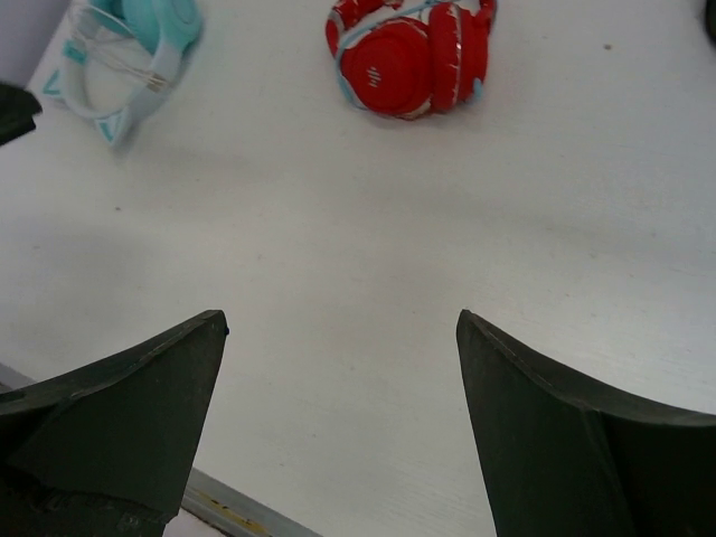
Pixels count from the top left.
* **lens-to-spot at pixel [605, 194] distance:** 14 in
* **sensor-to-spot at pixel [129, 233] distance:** 19 in
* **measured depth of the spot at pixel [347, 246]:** 16 in
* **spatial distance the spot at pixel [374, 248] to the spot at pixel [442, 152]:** 4 in
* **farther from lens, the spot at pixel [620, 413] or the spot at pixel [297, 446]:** The spot at pixel [297, 446]
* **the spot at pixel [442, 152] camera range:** 16 in
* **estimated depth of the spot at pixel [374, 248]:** 16 in
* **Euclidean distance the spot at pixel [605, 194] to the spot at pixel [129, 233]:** 19 in
